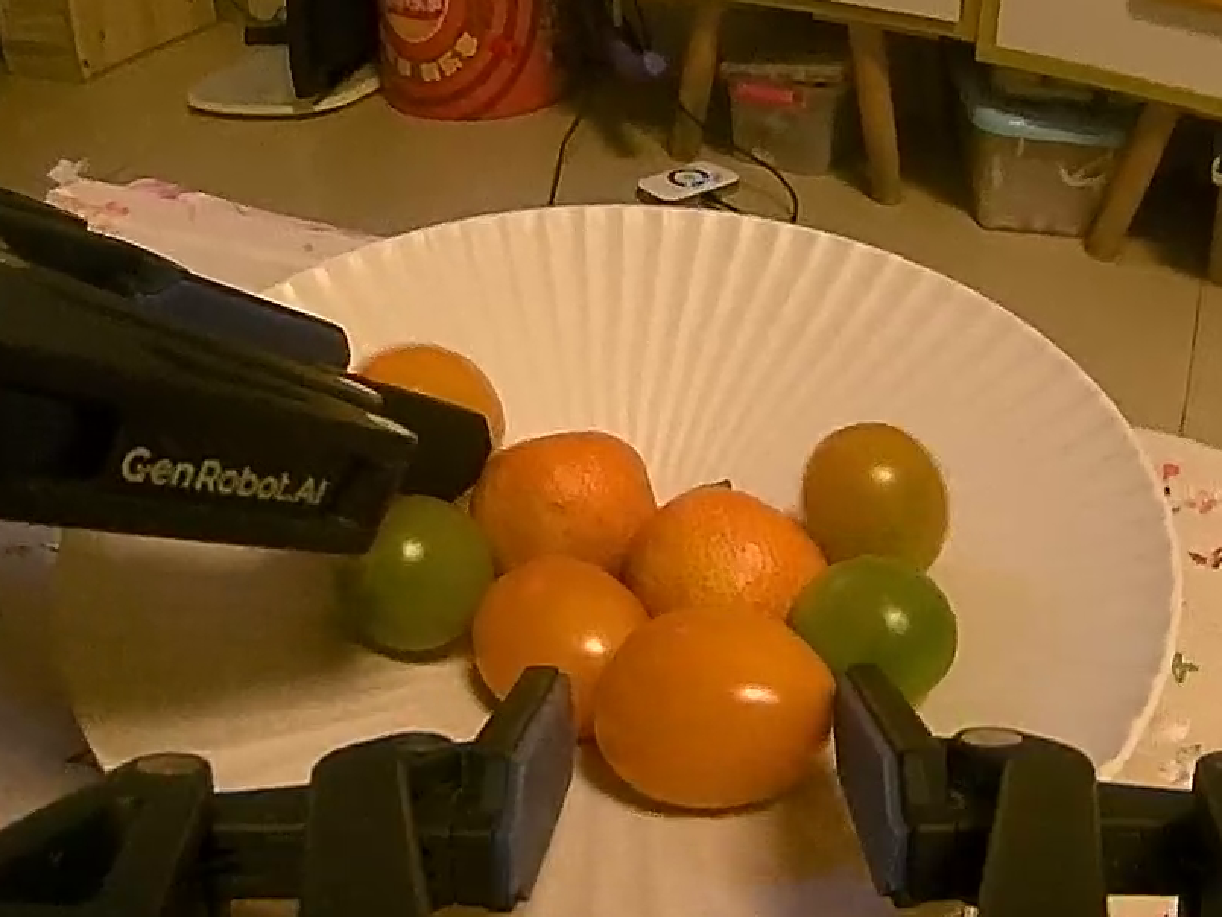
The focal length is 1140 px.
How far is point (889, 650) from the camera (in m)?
0.177
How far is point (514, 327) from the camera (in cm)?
27.6
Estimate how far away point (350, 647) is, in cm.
20.6
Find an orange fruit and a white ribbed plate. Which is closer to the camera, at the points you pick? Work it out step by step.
Orange fruit: pixel (713, 704), depth ~ 17.0 cm
White ribbed plate: pixel (713, 341), depth ~ 27.7 cm
Comparison: 17.0 < 27.7
Closer: orange fruit
